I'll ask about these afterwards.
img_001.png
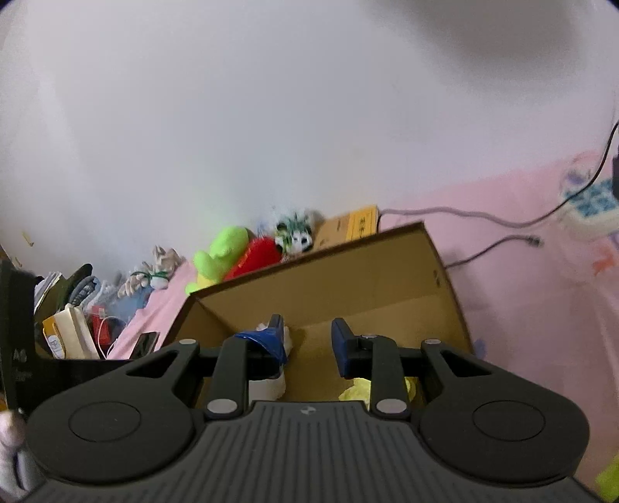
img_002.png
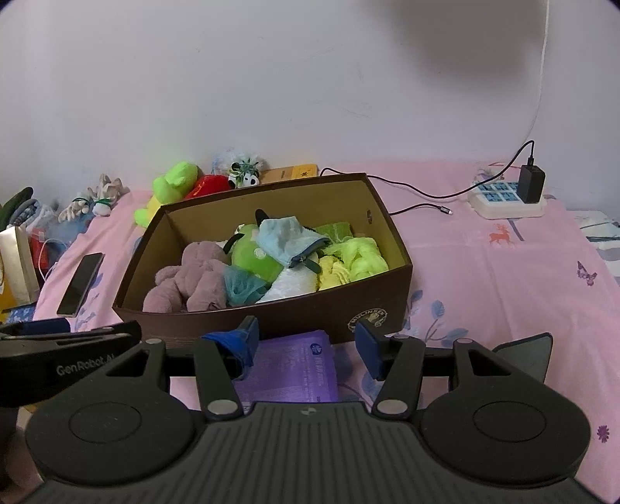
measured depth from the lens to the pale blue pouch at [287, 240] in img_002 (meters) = 0.359
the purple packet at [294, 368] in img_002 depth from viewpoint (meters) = 0.245
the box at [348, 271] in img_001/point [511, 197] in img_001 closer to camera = box at [348, 271] in img_001
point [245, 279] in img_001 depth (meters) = 0.357
